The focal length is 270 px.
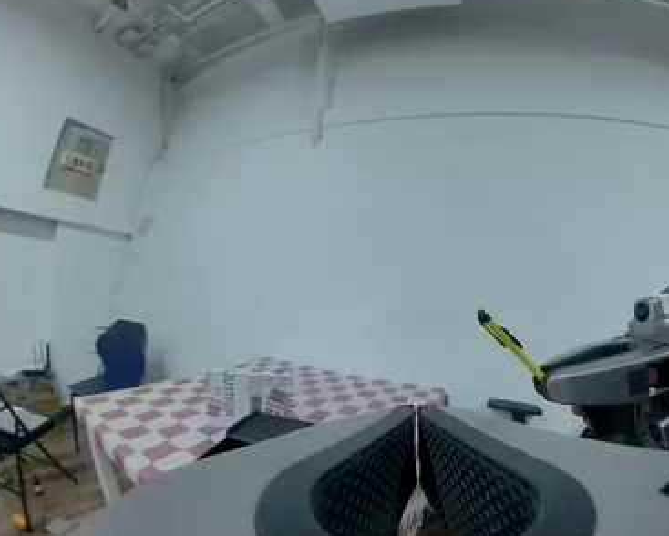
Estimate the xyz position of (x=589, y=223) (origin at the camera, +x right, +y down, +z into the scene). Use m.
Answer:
(1.118, -0.210, 0.875)

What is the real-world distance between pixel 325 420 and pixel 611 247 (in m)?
1.39

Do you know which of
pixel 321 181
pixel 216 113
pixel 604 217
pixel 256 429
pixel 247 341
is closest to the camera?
pixel 256 429

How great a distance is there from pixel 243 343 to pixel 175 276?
2.987 feet

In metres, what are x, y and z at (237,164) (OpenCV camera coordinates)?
(-0.716, -0.729, 1.965)

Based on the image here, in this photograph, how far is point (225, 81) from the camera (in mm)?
2250

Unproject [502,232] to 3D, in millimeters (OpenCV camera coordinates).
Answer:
(748, -167, 1079)

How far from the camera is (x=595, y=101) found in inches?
33.89

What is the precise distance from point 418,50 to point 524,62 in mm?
648

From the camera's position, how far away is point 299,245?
1.61 m

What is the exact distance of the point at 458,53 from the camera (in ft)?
4.11

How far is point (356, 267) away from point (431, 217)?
456mm

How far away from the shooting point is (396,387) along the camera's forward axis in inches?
46.57

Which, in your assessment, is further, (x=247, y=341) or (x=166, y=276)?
(x=166, y=276)

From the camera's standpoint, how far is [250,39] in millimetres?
2024

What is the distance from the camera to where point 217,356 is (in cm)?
188.9

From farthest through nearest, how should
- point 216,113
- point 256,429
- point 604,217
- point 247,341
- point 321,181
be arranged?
point 216,113 → point 247,341 → point 321,181 → point 604,217 → point 256,429

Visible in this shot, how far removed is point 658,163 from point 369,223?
5.095 feet

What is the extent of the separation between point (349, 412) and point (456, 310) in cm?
64.6

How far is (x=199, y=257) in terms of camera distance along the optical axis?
2.06 metres

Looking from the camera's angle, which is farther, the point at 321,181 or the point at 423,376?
the point at 321,181

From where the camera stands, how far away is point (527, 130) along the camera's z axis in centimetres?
104.2

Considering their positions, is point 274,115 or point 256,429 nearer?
point 256,429
